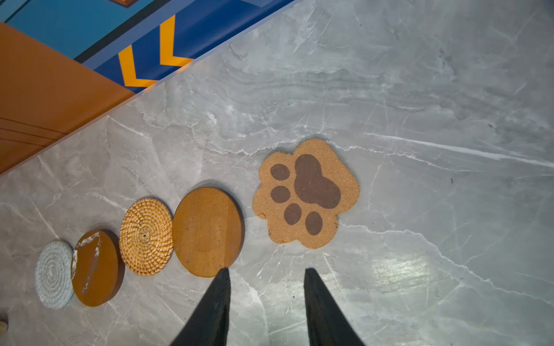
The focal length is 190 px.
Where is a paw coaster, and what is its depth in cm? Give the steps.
Position in the image: (308, 190)
Opposite edges: (270, 155), (334, 235)
Span in the image = sqrt((334 - 270)^2 + (235 - 155)^2) = 102 px
Physical span: about 11.6 cm
Depth = focal length * physical span / span in the image = 190 * 11.6 / 102 = 21.6 cm
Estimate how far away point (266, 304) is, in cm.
23.7
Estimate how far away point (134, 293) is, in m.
0.298
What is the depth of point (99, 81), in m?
0.334
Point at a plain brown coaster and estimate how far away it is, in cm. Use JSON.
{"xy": [208, 222], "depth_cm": 26.1}
